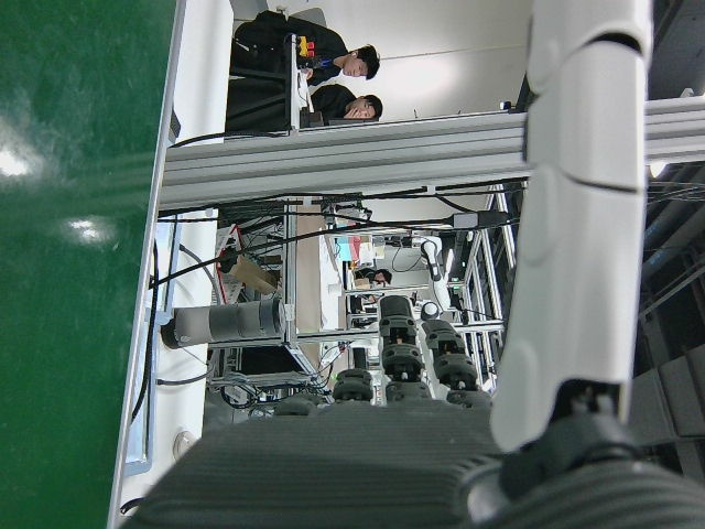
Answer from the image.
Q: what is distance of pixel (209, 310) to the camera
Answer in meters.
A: Looks like 0.960 meters.
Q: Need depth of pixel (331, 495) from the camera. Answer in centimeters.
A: 6.7 centimeters.
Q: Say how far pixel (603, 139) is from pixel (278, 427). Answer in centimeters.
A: Roughly 6.4 centimeters.
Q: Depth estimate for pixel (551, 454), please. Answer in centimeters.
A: It's about 6.2 centimeters away.
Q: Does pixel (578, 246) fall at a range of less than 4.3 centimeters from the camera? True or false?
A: false
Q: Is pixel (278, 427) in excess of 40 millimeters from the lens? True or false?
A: true
